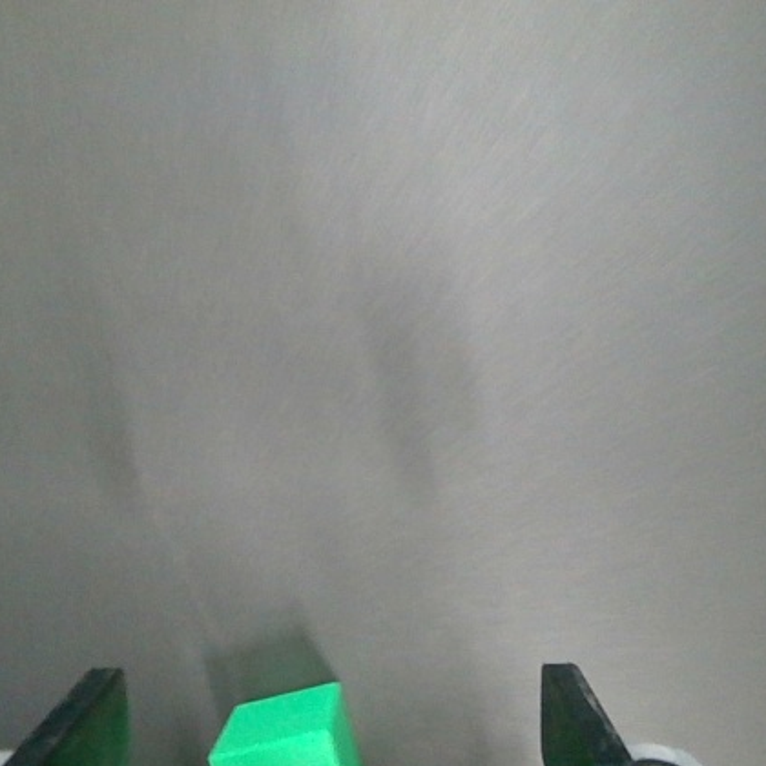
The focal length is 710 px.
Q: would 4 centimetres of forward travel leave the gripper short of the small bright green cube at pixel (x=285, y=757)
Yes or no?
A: No.
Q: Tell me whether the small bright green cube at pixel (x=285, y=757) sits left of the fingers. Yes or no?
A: Yes.
